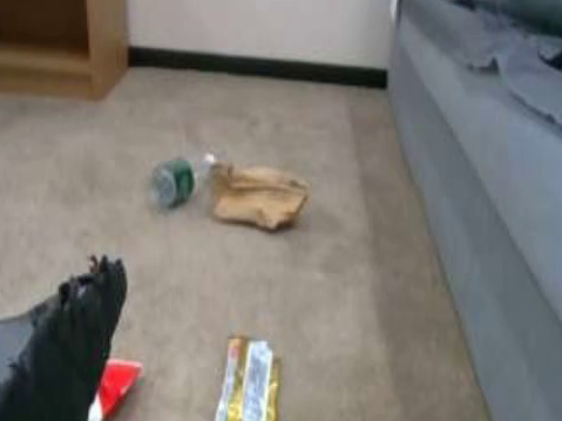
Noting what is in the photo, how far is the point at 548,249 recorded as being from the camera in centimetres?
51.1

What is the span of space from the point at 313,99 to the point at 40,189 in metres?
0.831

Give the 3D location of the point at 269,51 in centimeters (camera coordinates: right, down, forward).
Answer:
(-3.1, -37.2, 184.7)

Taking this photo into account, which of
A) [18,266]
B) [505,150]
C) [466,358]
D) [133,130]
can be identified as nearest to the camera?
[505,150]

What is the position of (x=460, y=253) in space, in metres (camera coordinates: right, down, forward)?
(0.279, 0.051, 0.867)

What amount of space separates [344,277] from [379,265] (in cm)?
7.5

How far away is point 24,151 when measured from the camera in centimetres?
127.9

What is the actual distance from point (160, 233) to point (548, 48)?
66.0cm

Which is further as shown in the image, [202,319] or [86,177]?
[86,177]

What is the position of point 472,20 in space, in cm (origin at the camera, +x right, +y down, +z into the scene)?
(30.4, -22.4, 91.0)

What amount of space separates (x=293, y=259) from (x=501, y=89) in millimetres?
437

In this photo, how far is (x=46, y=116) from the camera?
1.457 m

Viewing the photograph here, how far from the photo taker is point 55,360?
8.5cm

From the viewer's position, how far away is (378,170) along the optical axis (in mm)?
1330

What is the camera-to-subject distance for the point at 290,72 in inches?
73.32

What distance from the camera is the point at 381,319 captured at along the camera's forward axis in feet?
2.841

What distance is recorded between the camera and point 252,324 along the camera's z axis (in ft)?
2.760

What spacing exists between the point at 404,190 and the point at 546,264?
73.6cm

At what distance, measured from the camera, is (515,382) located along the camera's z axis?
623mm

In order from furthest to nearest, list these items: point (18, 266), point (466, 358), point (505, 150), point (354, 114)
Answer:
point (354, 114) > point (18, 266) > point (466, 358) > point (505, 150)

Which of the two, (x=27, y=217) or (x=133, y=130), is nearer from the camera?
(x=27, y=217)

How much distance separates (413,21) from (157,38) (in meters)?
0.907

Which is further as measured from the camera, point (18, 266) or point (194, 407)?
point (18, 266)
